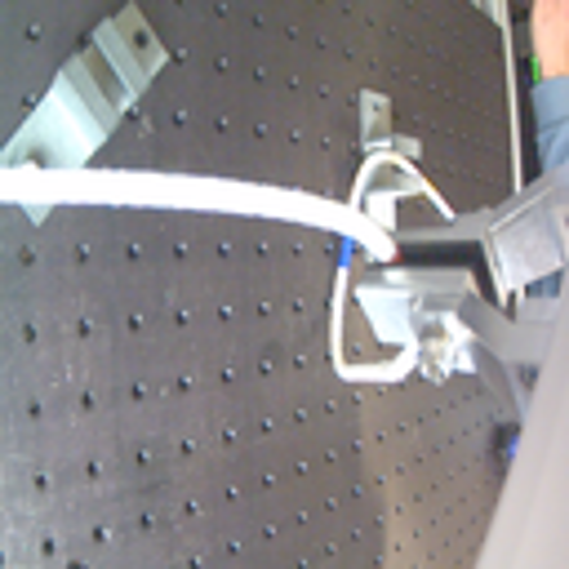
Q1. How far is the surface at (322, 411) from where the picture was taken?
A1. 29.2 centimetres

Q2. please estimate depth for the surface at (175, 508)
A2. 22.9 centimetres

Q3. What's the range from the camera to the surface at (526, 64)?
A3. 58.5 centimetres

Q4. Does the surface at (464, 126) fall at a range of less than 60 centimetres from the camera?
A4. yes

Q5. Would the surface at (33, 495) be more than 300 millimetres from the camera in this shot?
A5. no

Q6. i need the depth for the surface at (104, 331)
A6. 20.6 centimetres

